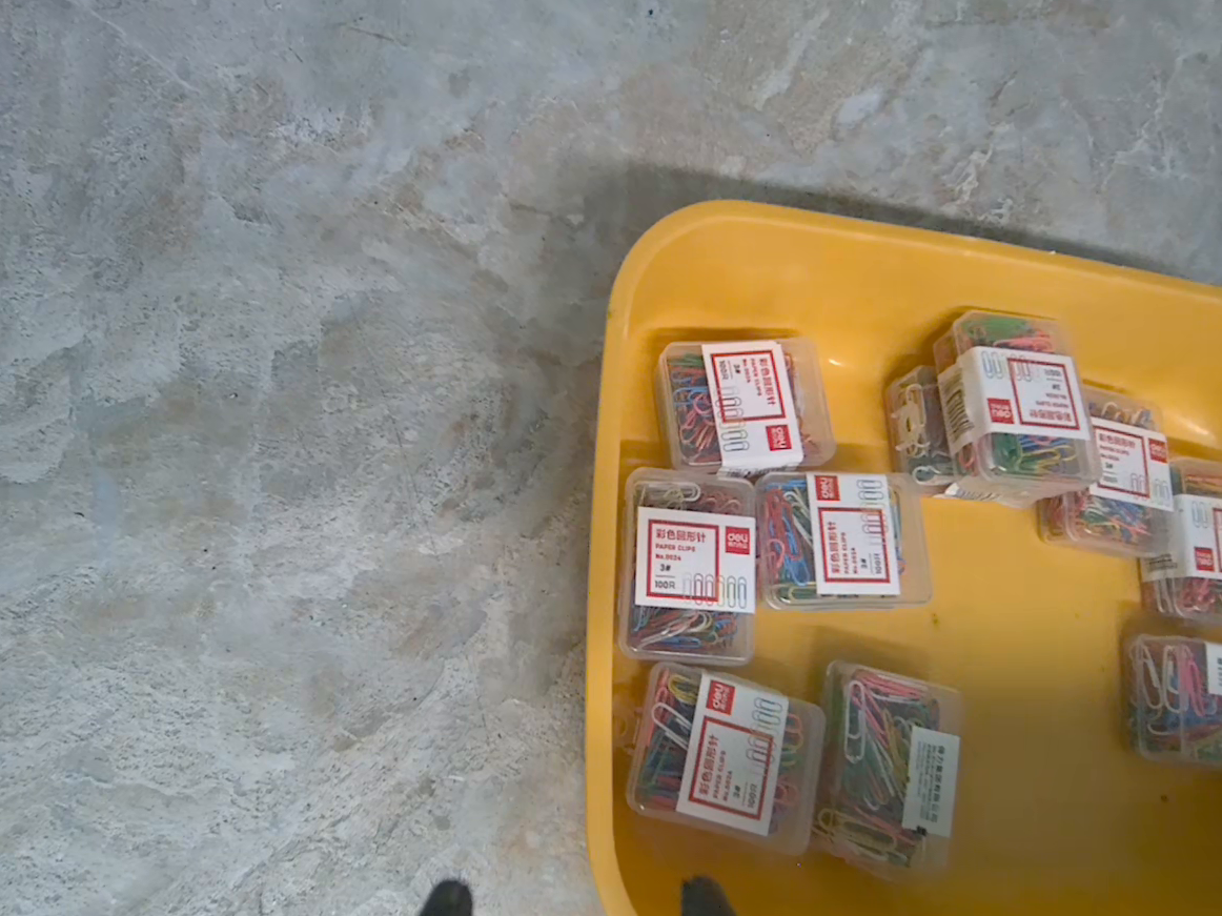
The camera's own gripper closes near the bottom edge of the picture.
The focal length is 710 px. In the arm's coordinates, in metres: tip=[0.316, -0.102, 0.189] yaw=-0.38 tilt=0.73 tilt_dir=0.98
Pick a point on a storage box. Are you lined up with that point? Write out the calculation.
Storage box: pixel (1031, 878)
Spot straight below the gripper: (485, 769)
Error right in the picture ≈ 0.233 m
Error up in the picture ≈ -0.048 m
Picture right, in the arm's axes = (cos(yaw), sin(yaw)) = (cos(-0.38), sin(-0.38)) = (0.929, -0.371)
Picture up, in the arm's axes = (-sin(yaw), cos(yaw)) = (0.371, 0.929)
Move = error right × picture right + error up × picture up = 0.233 × (0.929, -0.371) + (-0.048) × (0.371, 0.929) = (0.199, -0.131) m
Goal = tip + move = (0.316, -0.102) + (0.199, -0.131) = (0.515, -0.233) m
Length of the move = √(0.199² + (-0.131)²) = 0.238 m
Lined up (within 0.02 m)? 0.238 ≥ 0.02, so no
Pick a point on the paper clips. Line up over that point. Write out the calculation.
Paper clips: pixel (690, 565)
Spot straight below the gripper: (485, 769)
Error right in the picture ≈ 0.074 m
Error up in the picture ≈ 0.070 m
Picture right, in the arm's axes = (cos(yaw), sin(yaw)) = (cos(-0.38), sin(-0.38)) = (0.929, -0.371)
Picture up, in the arm's axes = (-sin(yaw), cos(yaw)) = (0.371, 0.929)
Move = error right × picture right + error up × picture up = 0.074 × (0.929, -0.371) + 0.070 × (0.371, 0.929) = (0.095, 0.038) m
Goal = tip + move = (0.316, -0.102) + (0.095, 0.038) = (0.411, -0.064) m
Length of the move = √(0.095² + 0.038²) = 0.102 m
Lined up before moving (within 0.02 m)? 0.102 ≥ 0.02, so no
